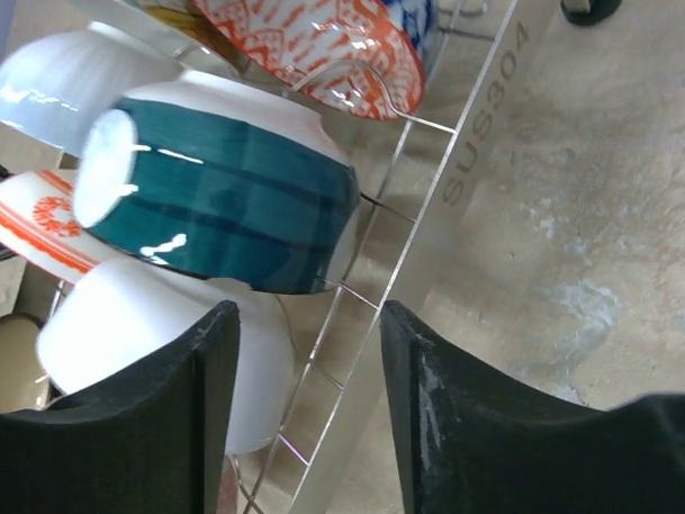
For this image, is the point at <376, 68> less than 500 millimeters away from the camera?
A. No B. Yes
B
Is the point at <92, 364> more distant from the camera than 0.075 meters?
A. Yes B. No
A
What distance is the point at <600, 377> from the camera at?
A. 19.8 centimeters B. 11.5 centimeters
A
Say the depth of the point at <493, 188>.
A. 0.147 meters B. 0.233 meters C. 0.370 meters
B
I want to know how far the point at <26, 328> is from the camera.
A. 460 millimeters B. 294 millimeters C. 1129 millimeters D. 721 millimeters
B
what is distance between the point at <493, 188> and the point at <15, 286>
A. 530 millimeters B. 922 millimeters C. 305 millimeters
A
